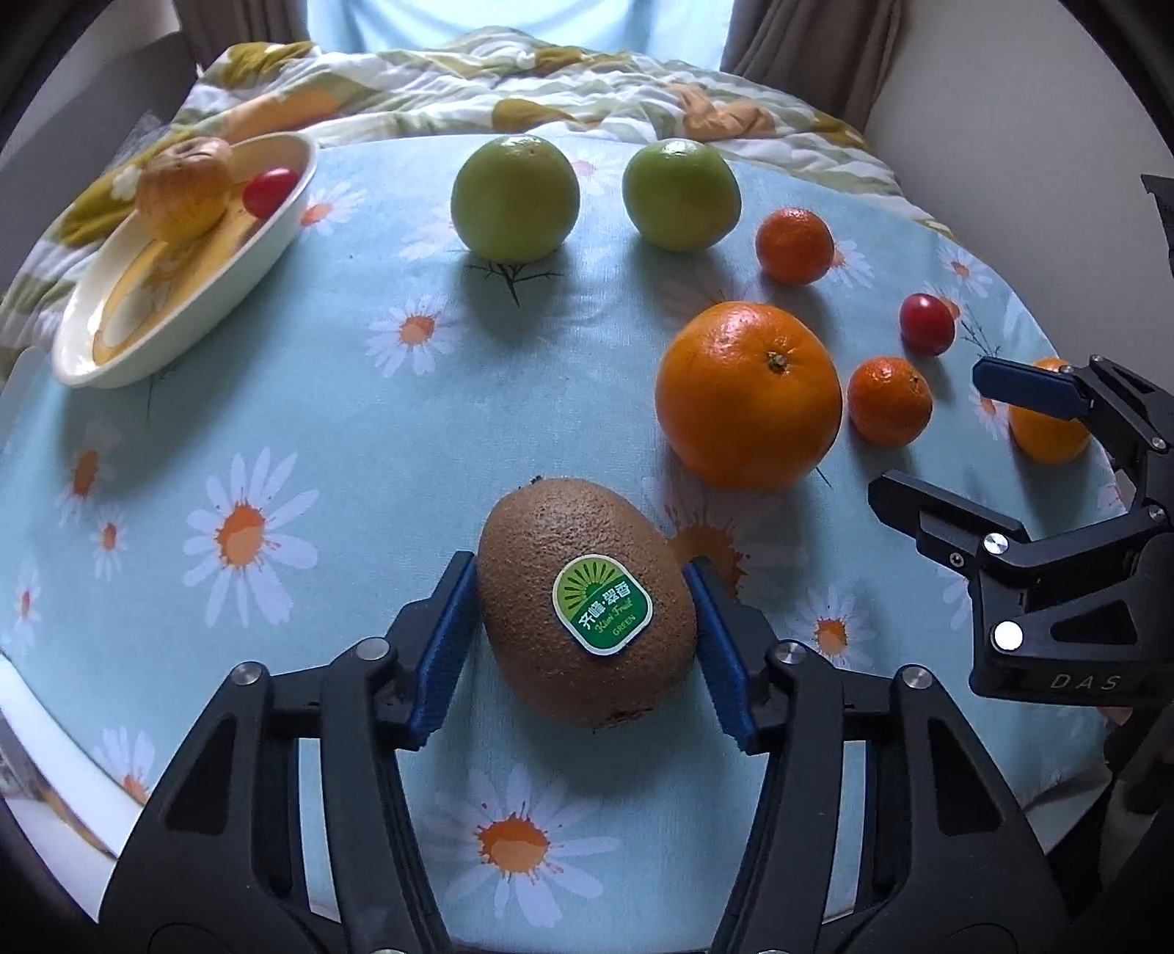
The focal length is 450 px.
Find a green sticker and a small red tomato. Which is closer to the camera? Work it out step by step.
Green sticker: at (601, 604), depth ≈ 9.0 cm
Small red tomato: at (927, 323), depth ≈ 16.6 cm
Compare the depths: 9.0 < 16.6
Answer: green sticker
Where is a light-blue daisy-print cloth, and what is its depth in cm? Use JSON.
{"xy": [263, 498], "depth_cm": 12.7}
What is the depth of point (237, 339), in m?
0.156
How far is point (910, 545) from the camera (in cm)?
13.7
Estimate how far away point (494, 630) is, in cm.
9.7
